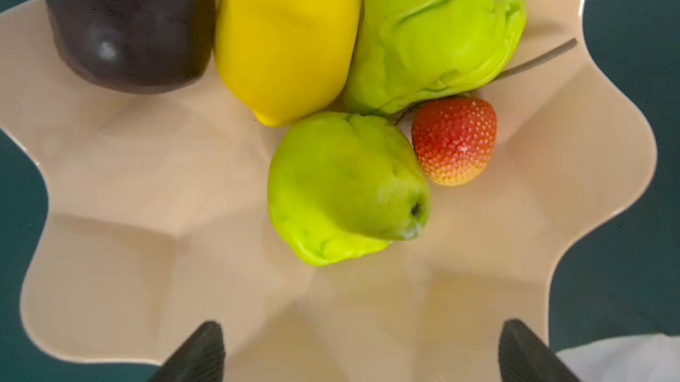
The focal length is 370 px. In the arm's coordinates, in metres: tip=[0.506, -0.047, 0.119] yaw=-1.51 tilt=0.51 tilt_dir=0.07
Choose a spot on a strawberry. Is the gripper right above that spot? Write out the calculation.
Strawberry: pixel (454, 139)
Spot straight below the gripper: (359, 257)
Offset right in the picture ≈ 0.041 m
Offset up in the picture ≈ 0.055 m
Picture right, in the arm's axes = (cos(yaw), sin(yaw)) = (cos(-1.51), sin(-1.51)) = (0.061, -0.998)
Picture up, in the arm's axes = (-sin(yaw), cos(yaw)) = (0.998, 0.061)
Move = offset right × picture right + offset up × picture up = 0.041 × (0.061, -0.998) + 0.055 × (0.998, 0.061) = (0.057, -0.038) m
New position = tip + move = (0.506, -0.047) + (0.057, -0.038) = (0.563, -0.085) m
Distance to move = √(0.057² + (-0.038)²) = 0.069 m
Lined up (within 0.02 m)? 0.069 ≥ 0.02, so no
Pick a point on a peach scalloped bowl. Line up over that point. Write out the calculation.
Peach scalloped bowl: pixel (138, 275)
Spot straight below the gripper: (359, 257)
Offset right in the picture ≈ -0.096 m
Offset up in the picture ≈ 0.000 m
Picture right, in the arm's axes = (cos(yaw), sin(yaw)) = (cos(-1.51), sin(-1.51)) = (0.061, -0.998)
Picture up, in the arm's axes = (-sin(yaw), cos(yaw)) = (0.998, 0.061)
Move = offset right × picture right + offset up × picture up = -0.096 × (0.061, -0.998) + 0.000 × (0.998, 0.061) = (-0.006, 0.096) m
New position = tip + move = (0.506, -0.047) + (-0.006, 0.096) = (0.500, 0.049) m
Distance to move = √((-0.006)² + 0.096²) = 0.096 m
Lined up before moving (within 0.02 m)? 0.096 ≥ 0.02, so no
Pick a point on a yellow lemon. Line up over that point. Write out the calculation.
Yellow lemon: pixel (287, 13)
Spot straight below the gripper: (359, 257)
Offset right in the picture ≈ -0.027 m
Offset up in the picture ≈ 0.099 m
Picture right, in the arm's axes = (cos(yaw), sin(yaw)) = (cos(-1.51), sin(-1.51)) = (0.061, -0.998)
Picture up, in the arm's axes = (-sin(yaw), cos(yaw)) = (0.998, 0.061)
Move = offset right × picture right + offset up × picture up = -0.027 × (0.061, -0.998) + 0.099 × (0.998, 0.061) = (0.097, 0.033) m
New position = tip + move = (0.506, -0.047) + (0.097, 0.033) = (0.603, -0.014) m
Distance to move = √(0.097² + 0.033²) = 0.102 m
Lined up before moving (within 0.02 m)? 0.102 ≥ 0.02, so no
